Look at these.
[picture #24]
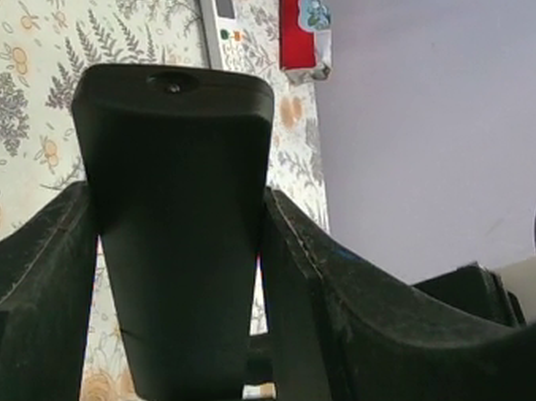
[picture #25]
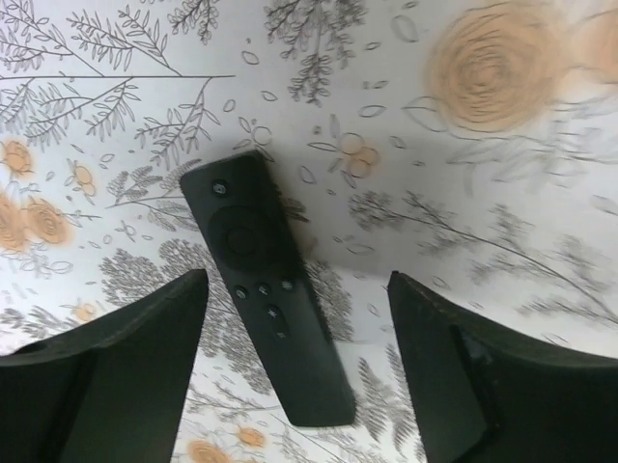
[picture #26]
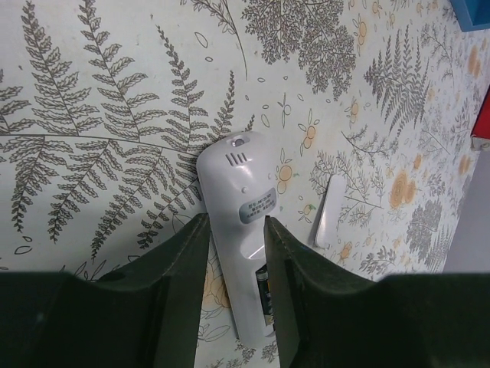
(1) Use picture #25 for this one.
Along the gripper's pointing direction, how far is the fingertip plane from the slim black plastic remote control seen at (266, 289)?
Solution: roughly 9 mm
